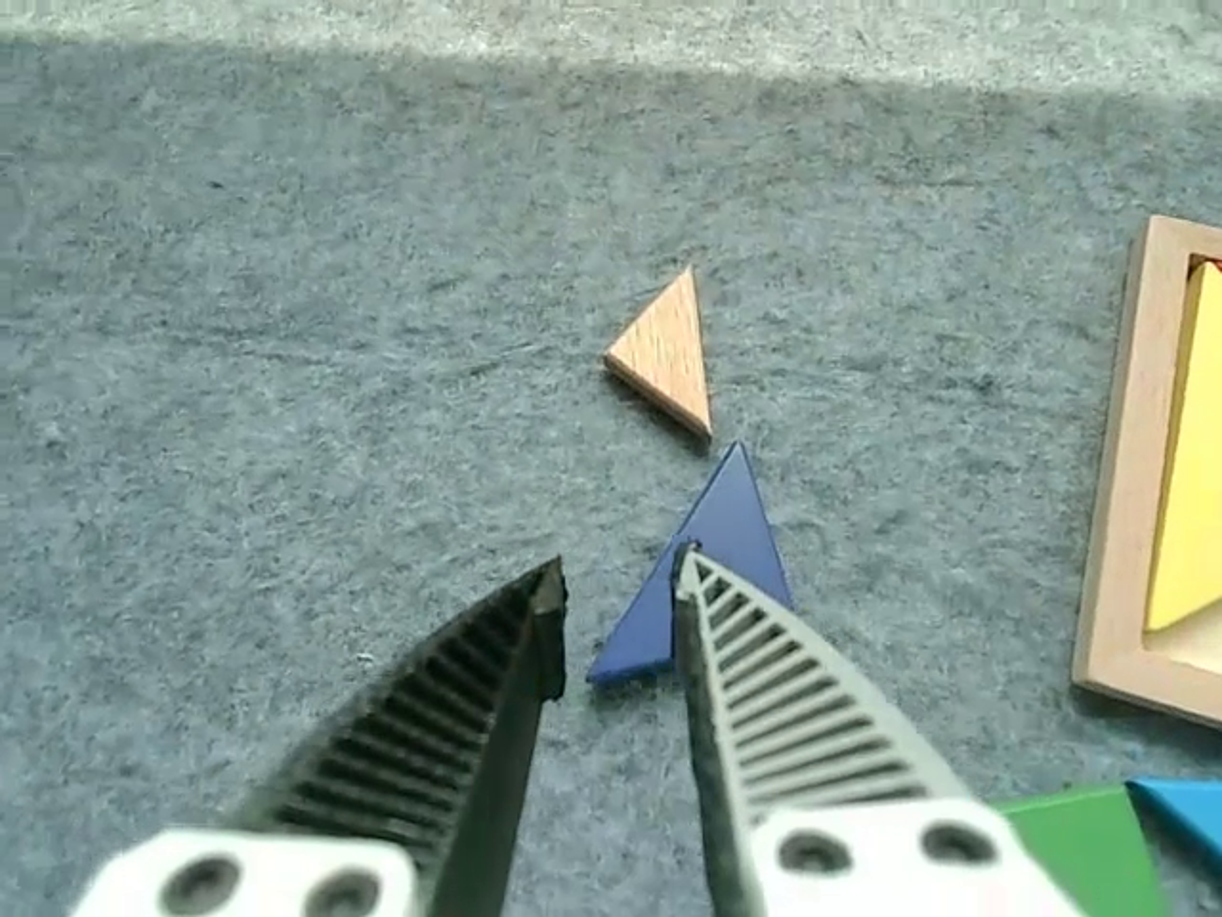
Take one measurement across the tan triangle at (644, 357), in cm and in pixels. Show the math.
Actual size ≈ 2.4 cm
Edge pixels: (604, 362), (701, 352)
Size in pixels = √((701 − 604)² + (362 − 352)²) = 98 px
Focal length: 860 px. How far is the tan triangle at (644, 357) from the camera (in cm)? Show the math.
Depth = focal length × actual size ÷ size in pixels = 860 × 2.4 ÷ 98 = 21.1 cm
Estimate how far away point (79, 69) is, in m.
0.268
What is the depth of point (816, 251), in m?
0.226
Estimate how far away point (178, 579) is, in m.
0.206
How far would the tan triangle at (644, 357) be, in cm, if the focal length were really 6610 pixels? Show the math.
Depth = focal length × actual size ÷ size in pixels = 6610 × 2.4 ÷ 98 = 161.9 cm
